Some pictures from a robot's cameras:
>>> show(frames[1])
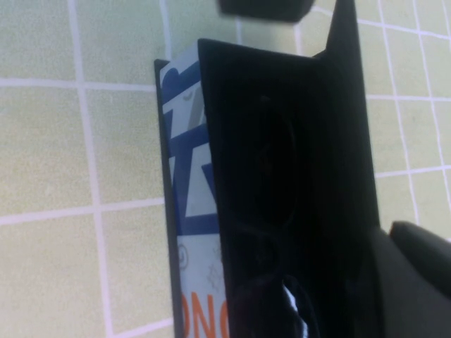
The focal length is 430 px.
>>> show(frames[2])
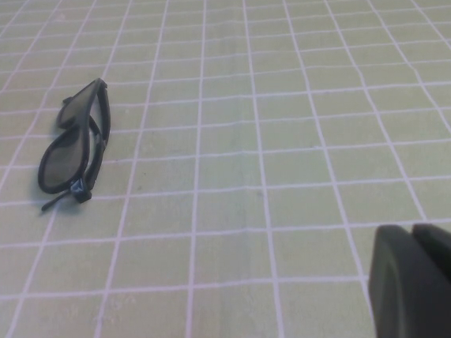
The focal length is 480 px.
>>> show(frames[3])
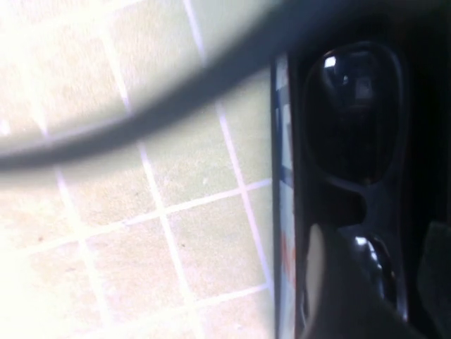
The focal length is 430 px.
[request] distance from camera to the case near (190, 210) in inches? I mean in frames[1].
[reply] 6.5
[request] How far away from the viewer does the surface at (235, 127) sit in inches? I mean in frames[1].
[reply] 6.9
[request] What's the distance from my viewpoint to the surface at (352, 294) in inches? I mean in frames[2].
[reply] 11.1
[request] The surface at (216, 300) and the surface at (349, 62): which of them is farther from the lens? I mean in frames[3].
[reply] surface at (216, 300)
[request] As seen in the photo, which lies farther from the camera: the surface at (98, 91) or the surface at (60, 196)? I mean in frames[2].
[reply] surface at (98, 91)
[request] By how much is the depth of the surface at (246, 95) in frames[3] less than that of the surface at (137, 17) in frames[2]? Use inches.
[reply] 16.5
